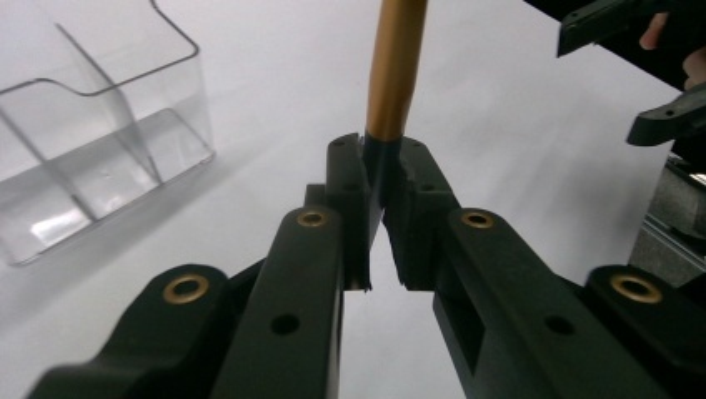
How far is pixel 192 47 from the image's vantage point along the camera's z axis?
18.0 centimetres

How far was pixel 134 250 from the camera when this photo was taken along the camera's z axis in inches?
8.17

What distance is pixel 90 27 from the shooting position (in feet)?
0.615

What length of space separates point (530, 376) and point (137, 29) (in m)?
0.245

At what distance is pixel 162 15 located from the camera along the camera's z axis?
187 mm

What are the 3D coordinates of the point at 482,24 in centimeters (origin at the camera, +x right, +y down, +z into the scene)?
(14.8, -20.3, 41.4)

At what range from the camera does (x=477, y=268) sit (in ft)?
0.219

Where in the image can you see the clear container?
(92, 125)

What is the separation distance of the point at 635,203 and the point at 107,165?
397 millimetres

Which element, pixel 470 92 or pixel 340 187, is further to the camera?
pixel 470 92

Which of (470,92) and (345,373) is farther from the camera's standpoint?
(470,92)

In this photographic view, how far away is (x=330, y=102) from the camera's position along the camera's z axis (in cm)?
30.0

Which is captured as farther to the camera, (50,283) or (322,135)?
(322,135)

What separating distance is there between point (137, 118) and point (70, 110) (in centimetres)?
3.1

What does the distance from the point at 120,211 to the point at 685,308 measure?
0.828ft

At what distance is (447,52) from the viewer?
371mm

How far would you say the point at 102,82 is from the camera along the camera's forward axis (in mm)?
179

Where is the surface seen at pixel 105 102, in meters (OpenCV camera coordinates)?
(-0.110, -0.044, 0.160)
